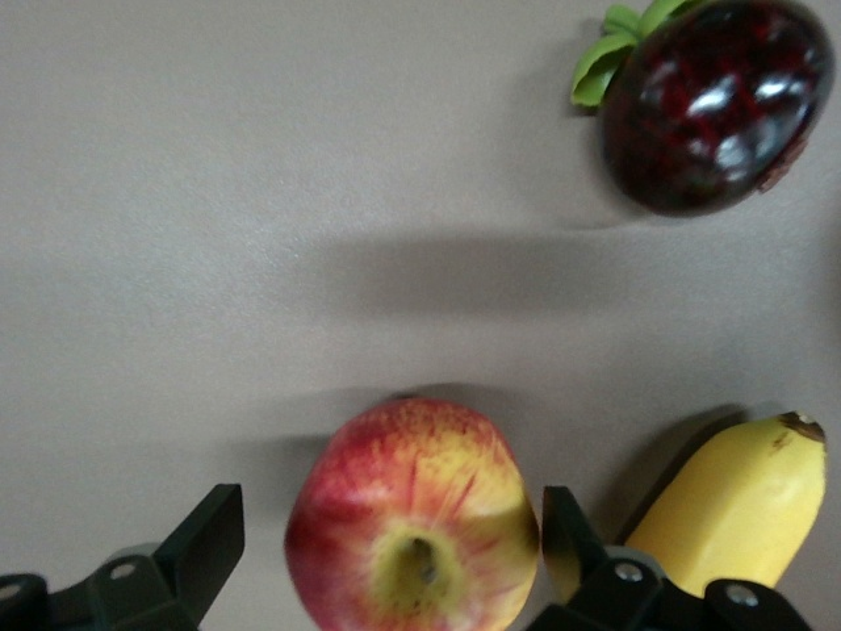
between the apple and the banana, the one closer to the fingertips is the apple.
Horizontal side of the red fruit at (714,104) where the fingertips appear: left
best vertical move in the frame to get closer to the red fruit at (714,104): up
